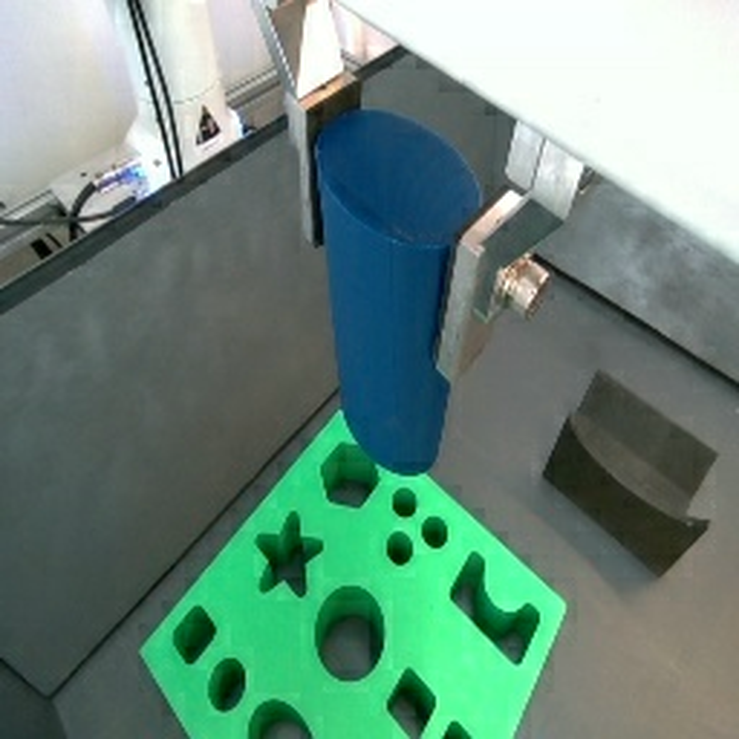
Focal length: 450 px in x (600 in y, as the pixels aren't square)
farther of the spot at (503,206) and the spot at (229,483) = spot at (229,483)
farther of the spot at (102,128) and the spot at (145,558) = spot at (102,128)
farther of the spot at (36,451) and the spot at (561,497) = spot at (561,497)
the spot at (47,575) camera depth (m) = 0.359
